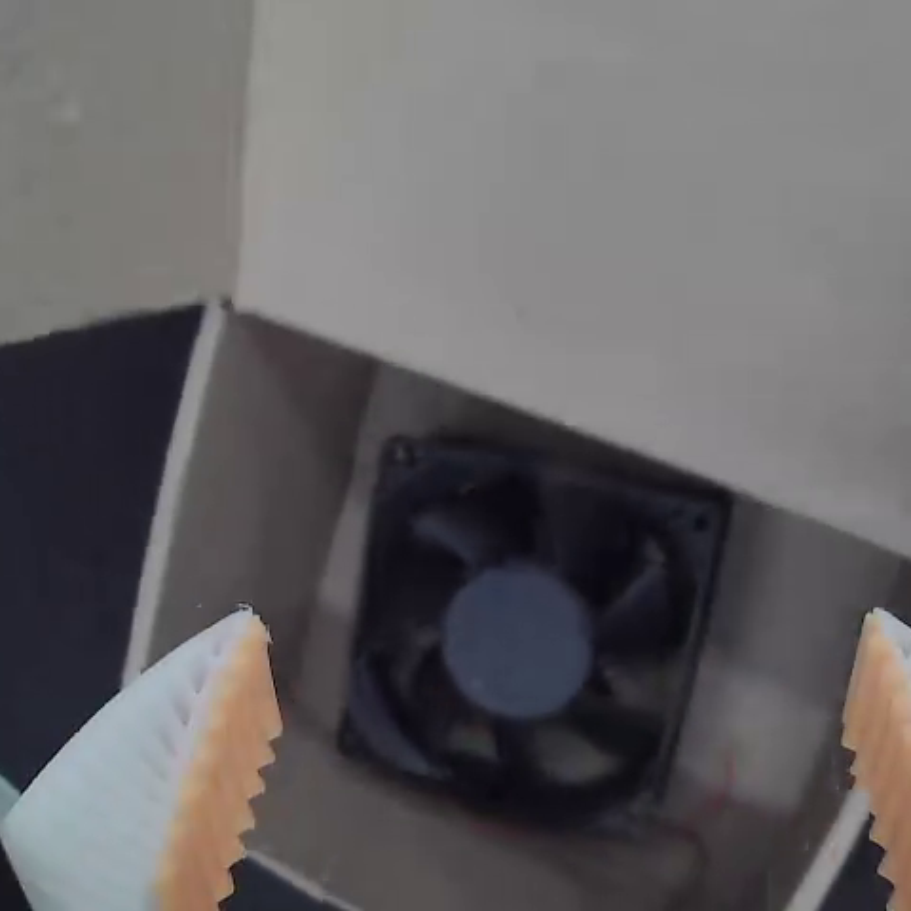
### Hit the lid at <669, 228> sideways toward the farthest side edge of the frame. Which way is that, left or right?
left

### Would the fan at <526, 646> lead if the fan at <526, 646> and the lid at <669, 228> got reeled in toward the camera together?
no

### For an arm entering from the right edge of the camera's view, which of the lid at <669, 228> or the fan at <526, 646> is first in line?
the lid

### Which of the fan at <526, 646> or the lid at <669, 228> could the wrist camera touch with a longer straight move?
the fan

